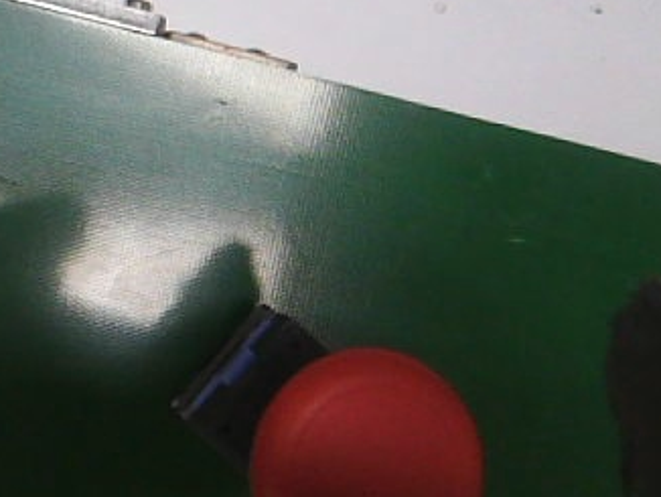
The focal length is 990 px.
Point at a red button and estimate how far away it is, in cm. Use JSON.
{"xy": [368, 451], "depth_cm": 15.6}
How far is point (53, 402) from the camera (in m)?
0.21
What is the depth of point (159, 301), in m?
0.22
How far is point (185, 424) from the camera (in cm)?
21.8
